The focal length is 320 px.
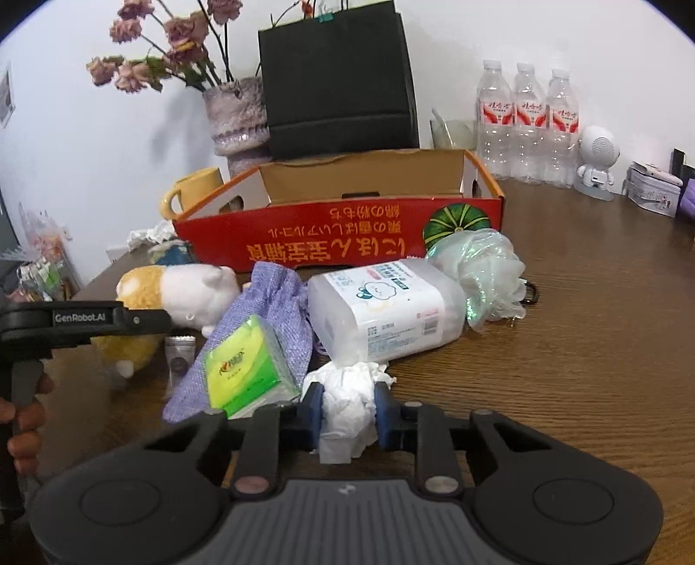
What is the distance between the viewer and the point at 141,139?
2.315 ft

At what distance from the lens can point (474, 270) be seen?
194 mm

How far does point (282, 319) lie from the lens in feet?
0.72

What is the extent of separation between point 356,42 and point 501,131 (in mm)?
282

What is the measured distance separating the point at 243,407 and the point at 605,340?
0.833ft

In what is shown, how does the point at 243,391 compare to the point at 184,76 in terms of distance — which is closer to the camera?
the point at 243,391

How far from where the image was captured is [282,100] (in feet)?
1.53

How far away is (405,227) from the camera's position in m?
0.26

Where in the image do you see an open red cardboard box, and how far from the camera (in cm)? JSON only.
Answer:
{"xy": [347, 243], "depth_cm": 28.5}

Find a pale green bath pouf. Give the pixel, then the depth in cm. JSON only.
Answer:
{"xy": [482, 270], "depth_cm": 19.5}

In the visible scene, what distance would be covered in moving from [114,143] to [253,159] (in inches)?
25.28

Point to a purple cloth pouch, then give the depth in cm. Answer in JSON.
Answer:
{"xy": [269, 304], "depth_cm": 23.3}

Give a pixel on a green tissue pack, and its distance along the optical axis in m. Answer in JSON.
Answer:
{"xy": [245, 370], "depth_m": 0.169}

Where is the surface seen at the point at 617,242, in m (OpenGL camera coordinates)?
(0.343, 0.090, -0.300)

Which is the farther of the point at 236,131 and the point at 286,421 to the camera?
the point at 236,131

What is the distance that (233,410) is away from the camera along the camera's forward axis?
0.512 feet

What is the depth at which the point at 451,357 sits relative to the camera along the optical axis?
204 millimetres

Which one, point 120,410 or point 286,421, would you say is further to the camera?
point 120,410

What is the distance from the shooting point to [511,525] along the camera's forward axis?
0.04m

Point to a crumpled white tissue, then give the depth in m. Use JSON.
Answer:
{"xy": [347, 399], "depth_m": 0.130}

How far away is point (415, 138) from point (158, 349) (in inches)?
18.41

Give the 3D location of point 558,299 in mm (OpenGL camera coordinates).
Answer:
(178, 11, -234)
